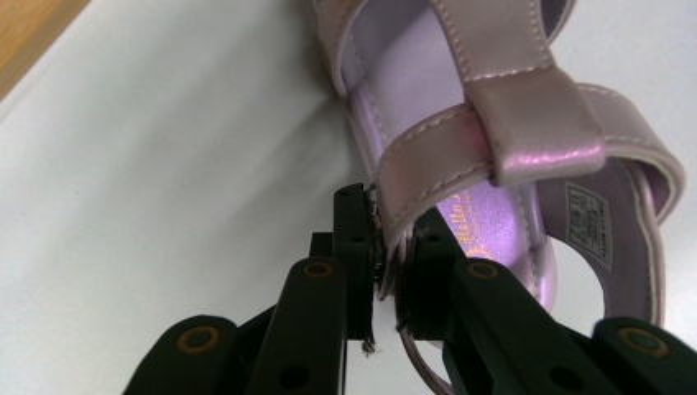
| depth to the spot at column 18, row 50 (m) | 0.118 |
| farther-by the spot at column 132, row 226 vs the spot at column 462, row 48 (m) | 0.070 |
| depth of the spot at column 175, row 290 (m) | 0.144 |
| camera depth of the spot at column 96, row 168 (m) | 0.133 |
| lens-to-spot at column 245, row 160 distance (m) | 0.132 |
